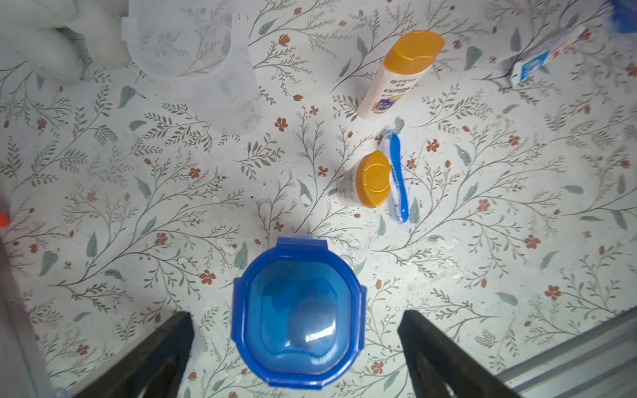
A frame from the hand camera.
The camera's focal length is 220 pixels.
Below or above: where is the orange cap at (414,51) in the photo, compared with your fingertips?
In the photo, the orange cap at (414,51) is above the fingertips.
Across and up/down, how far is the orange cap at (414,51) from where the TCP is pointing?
Go 9.0cm to the right and 10.5cm up.
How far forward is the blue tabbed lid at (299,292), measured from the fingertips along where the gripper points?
3.6cm along the approach axis.
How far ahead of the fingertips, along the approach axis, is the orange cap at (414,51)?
Around 14.6cm to go.
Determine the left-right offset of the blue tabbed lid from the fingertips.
Close to 0.2cm to the left.
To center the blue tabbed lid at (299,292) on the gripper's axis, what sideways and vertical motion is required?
Go 0.2cm to the left and 2.3cm down.
